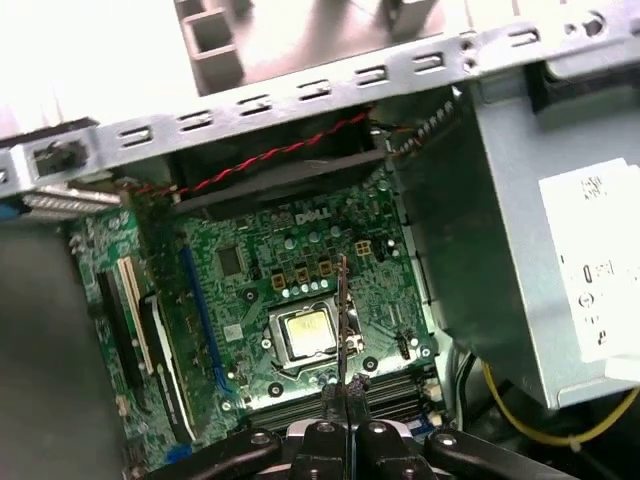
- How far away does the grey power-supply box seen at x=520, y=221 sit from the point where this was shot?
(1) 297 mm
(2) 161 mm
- 2
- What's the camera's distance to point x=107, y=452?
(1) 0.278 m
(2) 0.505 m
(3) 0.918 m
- 1
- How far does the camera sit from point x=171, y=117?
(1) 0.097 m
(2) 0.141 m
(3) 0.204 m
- 2
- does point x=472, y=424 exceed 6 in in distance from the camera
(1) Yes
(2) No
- 1
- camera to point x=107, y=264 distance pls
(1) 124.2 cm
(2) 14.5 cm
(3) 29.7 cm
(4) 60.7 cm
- 3
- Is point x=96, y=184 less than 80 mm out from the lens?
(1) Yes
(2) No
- 2
